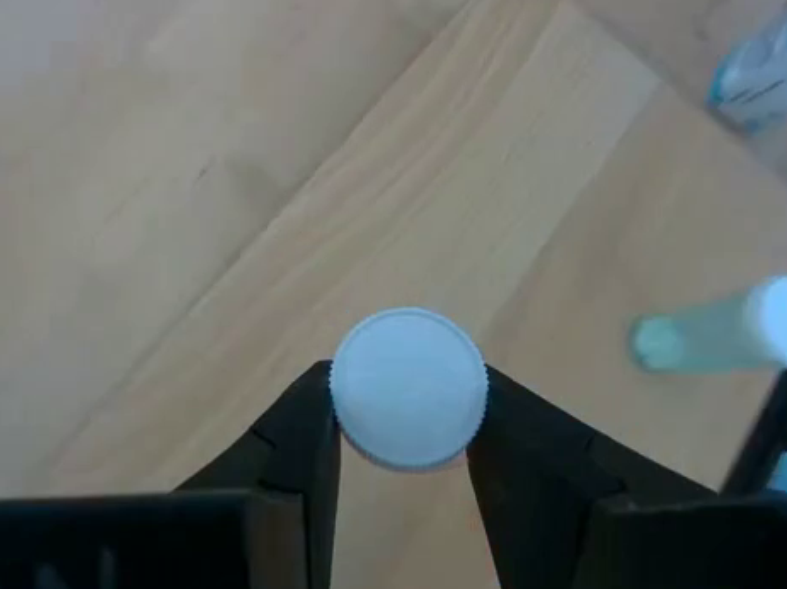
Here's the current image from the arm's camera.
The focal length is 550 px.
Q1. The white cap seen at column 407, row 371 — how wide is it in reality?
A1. 2.6 cm

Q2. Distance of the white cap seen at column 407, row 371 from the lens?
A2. 9.2 cm

